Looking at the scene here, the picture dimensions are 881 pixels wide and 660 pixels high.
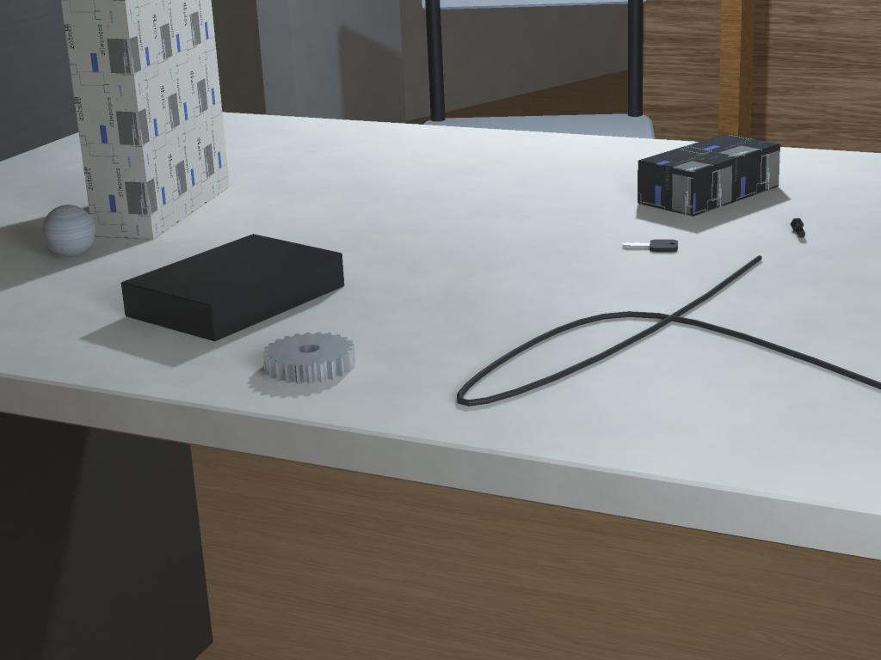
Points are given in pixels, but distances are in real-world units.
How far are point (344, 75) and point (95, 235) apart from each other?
8.056ft

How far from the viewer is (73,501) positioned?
173.6cm

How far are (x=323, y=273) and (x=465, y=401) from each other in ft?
0.785

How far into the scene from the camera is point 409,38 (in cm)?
485.3

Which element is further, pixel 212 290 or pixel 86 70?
pixel 86 70

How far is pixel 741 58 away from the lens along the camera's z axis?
271.0cm

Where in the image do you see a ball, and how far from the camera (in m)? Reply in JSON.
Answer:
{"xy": [69, 230], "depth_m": 1.217}

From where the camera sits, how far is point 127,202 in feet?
4.166

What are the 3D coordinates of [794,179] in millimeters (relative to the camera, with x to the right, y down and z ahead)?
(322, -137, 1363)

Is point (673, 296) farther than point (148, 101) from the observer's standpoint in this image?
No

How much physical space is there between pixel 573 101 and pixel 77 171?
146.74 inches

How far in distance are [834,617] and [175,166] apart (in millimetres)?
1191

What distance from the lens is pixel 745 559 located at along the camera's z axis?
219.9 centimetres

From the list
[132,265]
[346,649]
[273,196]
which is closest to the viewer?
[132,265]

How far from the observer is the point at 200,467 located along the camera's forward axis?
8.430 feet

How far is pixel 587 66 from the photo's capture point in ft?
17.757

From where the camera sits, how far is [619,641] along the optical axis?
79.19 inches

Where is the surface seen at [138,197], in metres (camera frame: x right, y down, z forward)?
(-0.255, -0.112, 1.265)
